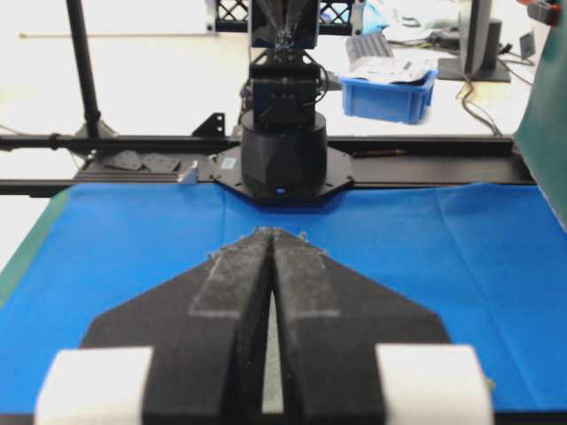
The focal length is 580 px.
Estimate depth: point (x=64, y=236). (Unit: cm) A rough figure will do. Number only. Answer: 71
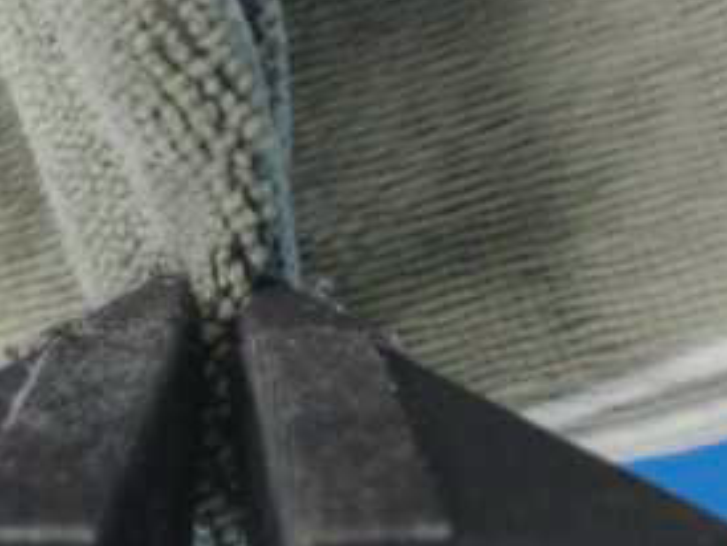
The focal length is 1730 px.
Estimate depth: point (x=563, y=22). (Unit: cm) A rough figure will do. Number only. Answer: 20
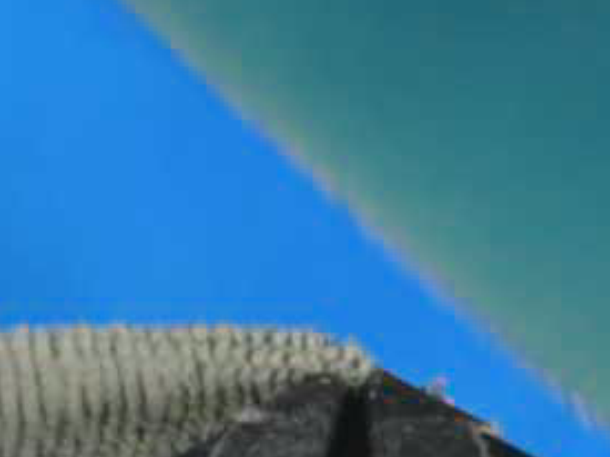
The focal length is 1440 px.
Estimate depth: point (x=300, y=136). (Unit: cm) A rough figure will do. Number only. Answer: 51
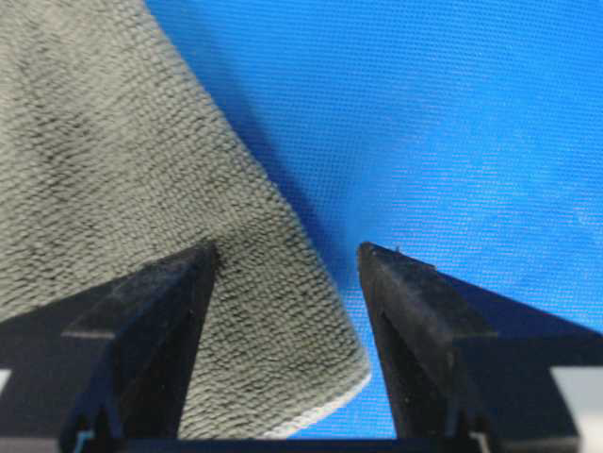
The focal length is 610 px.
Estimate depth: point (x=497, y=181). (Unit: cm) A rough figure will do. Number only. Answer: 16
